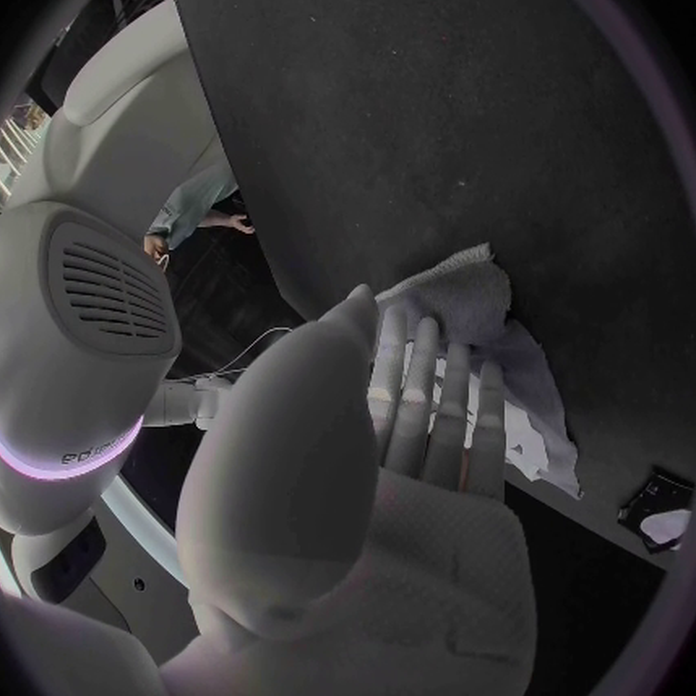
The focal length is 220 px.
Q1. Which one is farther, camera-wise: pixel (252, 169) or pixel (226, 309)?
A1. Pixel (226, 309), I'd say.

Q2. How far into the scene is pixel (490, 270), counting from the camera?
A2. Estimated at 87 mm.

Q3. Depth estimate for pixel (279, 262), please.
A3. Maybe 366 mm.

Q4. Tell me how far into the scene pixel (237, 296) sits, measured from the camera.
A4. It's 1273 mm away.

